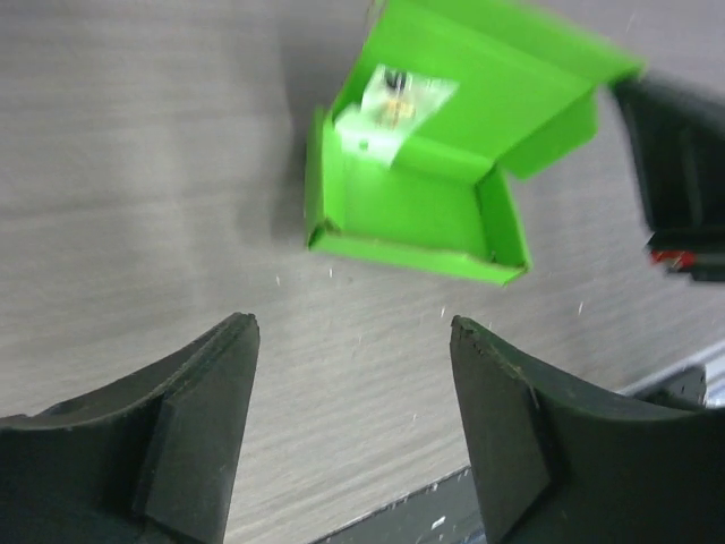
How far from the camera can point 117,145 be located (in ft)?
0.71

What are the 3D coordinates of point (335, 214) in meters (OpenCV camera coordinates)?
(-0.014, -0.029, 0.219)

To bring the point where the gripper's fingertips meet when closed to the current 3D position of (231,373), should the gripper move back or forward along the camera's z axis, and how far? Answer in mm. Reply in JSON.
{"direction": "back", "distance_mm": 28}

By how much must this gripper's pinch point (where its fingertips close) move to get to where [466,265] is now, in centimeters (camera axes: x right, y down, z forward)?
(6.0, -2.3, 9.9)

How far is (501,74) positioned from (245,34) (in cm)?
14.0

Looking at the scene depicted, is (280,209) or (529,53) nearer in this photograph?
(529,53)

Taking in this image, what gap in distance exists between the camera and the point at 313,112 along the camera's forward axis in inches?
10.45

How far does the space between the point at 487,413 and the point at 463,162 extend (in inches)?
8.21

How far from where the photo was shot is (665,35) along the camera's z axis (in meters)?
0.43

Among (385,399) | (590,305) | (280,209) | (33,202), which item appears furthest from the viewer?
(590,305)

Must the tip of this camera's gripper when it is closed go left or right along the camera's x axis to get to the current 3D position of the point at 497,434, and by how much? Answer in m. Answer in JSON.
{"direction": "right", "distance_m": 0.034}

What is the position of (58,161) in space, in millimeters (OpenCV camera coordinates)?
(-143, -53, 207)

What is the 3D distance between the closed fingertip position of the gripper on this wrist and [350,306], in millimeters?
138

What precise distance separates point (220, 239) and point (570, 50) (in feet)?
0.65

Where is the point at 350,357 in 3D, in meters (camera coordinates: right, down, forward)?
(-0.009, 0.054, 0.290)

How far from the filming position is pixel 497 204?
0.28 metres

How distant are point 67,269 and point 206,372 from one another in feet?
0.51

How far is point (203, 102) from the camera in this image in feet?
0.77

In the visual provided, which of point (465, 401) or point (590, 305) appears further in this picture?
point (590, 305)

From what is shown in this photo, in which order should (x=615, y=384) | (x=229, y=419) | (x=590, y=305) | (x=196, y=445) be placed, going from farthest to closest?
(x=615, y=384)
(x=590, y=305)
(x=229, y=419)
(x=196, y=445)

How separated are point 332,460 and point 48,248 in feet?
0.66

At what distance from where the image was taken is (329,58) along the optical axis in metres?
0.27

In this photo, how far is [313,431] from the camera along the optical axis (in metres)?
0.28

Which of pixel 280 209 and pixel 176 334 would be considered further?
pixel 280 209

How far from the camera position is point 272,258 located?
0.26m

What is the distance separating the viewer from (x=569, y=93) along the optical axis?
0.23 metres

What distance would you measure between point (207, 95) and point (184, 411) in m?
0.20
